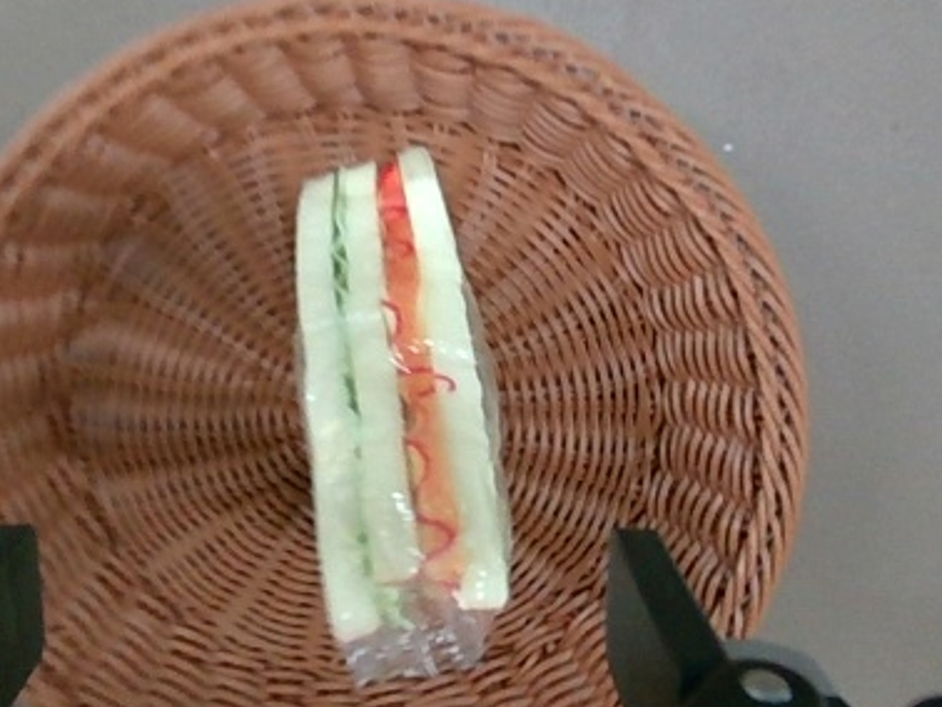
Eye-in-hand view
The sandwich at pixel (397, 407), relative to the gripper: left side or right side? Answer: right
Robot self-check: advance 8.8 in in gripper direction; still short of the sandwich at pixel (397, 407)? Answer: nope
